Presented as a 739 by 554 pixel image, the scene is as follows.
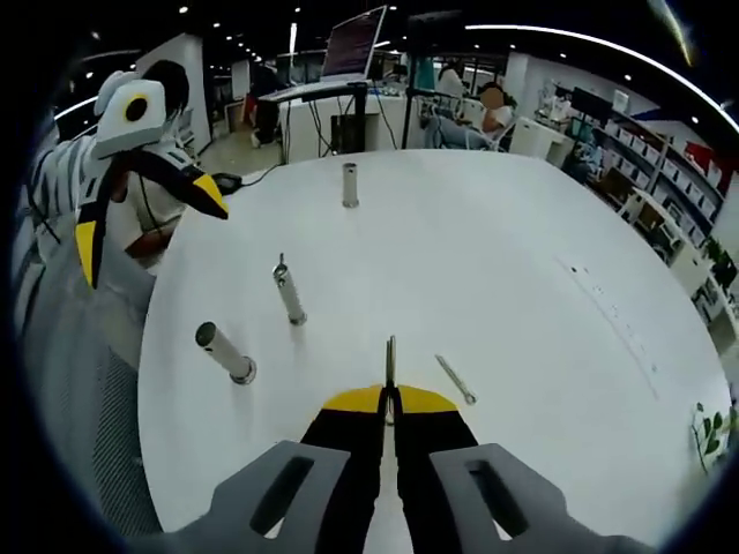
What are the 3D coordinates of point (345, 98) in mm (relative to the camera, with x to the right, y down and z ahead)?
(-283, -1401, 1495)

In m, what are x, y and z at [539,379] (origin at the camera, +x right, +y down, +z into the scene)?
(0.148, 0.094, 0.181)

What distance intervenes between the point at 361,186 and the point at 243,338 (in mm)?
311

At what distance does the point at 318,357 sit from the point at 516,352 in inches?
7.20

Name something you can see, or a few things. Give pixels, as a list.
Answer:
- held cotter (392, 361)

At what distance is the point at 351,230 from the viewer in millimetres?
312

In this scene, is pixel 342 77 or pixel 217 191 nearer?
pixel 217 191

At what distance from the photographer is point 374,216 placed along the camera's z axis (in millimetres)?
337

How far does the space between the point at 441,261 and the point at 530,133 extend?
3161 mm

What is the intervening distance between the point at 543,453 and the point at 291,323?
257mm

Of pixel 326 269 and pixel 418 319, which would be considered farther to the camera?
pixel 326 269

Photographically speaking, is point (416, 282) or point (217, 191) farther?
point (416, 282)

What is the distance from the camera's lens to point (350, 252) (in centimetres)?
28.3

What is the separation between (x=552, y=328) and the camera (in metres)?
0.221

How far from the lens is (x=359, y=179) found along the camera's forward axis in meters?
0.419

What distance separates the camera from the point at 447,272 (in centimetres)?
26.8

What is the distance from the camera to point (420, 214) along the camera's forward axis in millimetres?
349

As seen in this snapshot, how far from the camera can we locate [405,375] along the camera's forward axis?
187 mm
